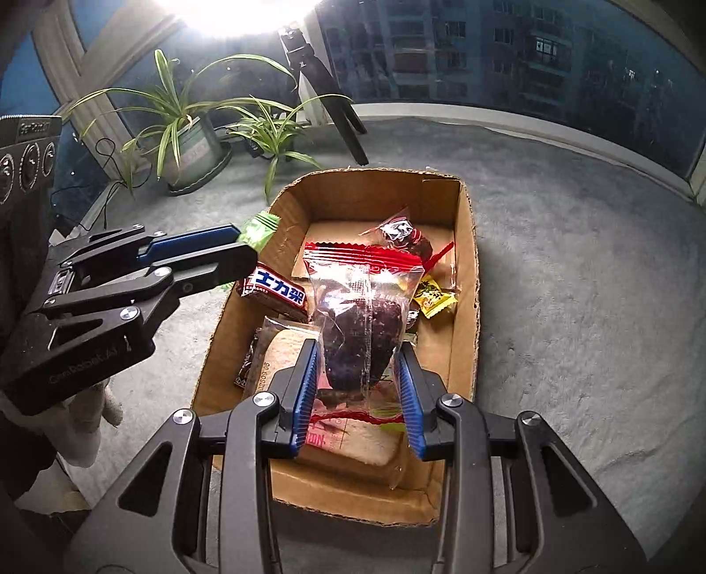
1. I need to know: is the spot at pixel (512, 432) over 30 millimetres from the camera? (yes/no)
yes
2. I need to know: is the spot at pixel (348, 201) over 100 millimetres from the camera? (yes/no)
yes
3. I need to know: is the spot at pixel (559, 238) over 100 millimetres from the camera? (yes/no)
yes
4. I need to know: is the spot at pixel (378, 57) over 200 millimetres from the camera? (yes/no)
yes
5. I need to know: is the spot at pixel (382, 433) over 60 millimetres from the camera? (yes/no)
yes
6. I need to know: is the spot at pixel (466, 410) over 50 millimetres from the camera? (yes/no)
yes
